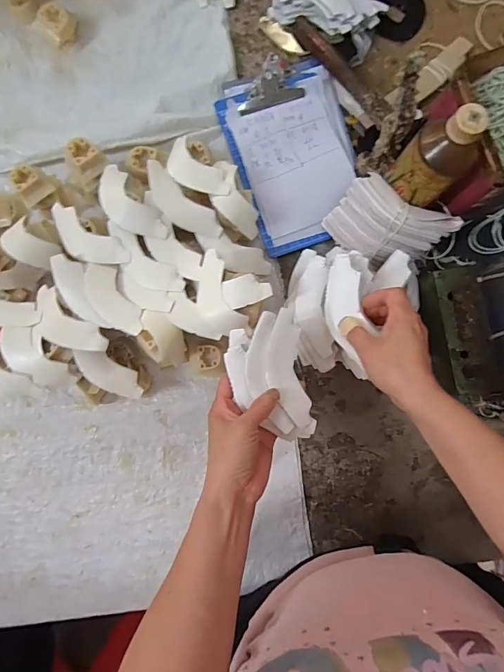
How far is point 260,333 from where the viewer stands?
38.9 cm

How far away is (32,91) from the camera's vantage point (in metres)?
0.558

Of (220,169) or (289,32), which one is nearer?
(220,169)

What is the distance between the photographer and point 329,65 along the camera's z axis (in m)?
0.525

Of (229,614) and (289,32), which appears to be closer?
(229,614)

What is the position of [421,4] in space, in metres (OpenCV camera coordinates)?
(0.242, -0.475, 0.565)

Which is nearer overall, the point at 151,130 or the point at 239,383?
the point at 239,383

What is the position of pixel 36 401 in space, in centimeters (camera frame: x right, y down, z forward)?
(-28.2, 8.6, 51.6)

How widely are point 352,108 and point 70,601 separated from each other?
0.756 meters

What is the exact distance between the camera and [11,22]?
57.3 centimetres

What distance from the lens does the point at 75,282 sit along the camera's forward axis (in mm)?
448

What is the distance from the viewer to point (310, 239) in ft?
1.705

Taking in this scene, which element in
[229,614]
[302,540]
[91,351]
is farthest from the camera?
[302,540]

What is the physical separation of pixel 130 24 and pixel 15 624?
828mm

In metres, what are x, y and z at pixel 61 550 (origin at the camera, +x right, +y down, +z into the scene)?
(-0.246, 0.276, 0.507)

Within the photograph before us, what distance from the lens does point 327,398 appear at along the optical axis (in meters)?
0.525

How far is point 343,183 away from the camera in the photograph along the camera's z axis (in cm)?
51.6

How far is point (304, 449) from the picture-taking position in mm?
521

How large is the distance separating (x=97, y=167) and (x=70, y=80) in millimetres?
192

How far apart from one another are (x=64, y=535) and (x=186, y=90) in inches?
24.38

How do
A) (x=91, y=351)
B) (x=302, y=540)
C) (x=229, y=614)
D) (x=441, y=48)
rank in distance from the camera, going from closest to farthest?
(x=229, y=614)
(x=91, y=351)
(x=302, y=540)
(x=441, y=48)

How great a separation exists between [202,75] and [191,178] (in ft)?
0.644

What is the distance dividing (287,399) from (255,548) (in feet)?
0.789
